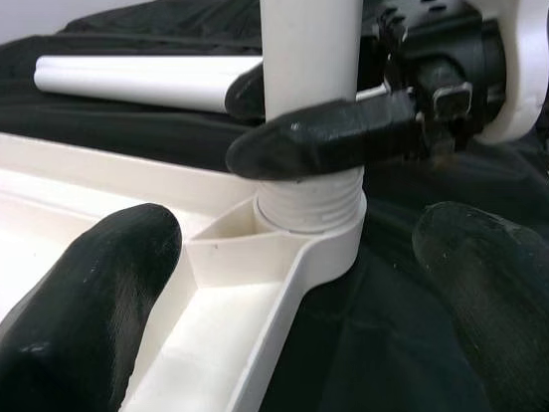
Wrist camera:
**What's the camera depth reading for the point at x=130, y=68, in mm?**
372 millimetres

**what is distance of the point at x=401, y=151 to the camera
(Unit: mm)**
141 millimetres

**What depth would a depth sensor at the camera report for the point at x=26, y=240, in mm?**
257 millimetres

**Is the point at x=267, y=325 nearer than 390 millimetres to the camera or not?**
yep

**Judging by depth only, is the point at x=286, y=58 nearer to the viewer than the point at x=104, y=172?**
yep

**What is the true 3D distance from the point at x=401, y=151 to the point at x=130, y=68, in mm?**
314 millimetres

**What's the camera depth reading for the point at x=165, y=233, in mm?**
92 millimetres

